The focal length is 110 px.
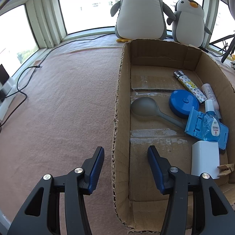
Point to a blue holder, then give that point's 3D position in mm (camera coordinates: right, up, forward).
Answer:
[196,124], at (102, -9, 118)

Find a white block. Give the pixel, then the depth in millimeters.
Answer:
[205, 159], 88 millimeters

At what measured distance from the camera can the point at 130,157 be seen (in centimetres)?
12.4

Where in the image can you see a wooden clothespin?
(226,170)

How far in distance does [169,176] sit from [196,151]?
0.201ft

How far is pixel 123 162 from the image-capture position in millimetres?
95

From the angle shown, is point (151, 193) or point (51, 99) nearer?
point (151, 193)

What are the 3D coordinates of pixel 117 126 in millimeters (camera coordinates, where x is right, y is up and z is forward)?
(0, -7, 84)

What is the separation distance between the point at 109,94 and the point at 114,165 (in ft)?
0.45

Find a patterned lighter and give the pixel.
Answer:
[189, 86]

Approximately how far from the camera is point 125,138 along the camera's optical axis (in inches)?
4.33

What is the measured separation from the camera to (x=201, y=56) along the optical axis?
0.529ft

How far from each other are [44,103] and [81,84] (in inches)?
3.50

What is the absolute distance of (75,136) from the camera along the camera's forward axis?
0.495 feet

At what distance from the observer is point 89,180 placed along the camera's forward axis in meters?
0.07

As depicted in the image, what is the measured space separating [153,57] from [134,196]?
0.24 metres

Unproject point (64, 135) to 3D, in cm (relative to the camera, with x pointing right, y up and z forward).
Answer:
(-8.1, -2.6, 15.4)

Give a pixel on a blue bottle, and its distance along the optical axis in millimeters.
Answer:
(211, 124), 98 millimeters

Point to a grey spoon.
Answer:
[145, 108]

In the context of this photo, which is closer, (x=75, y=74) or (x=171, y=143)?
(x=171, y=143)

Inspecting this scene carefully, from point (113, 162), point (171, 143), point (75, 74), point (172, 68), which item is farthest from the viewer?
point (75, 74)

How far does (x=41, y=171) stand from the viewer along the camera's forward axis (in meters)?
0.13

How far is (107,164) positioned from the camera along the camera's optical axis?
0.13 meters
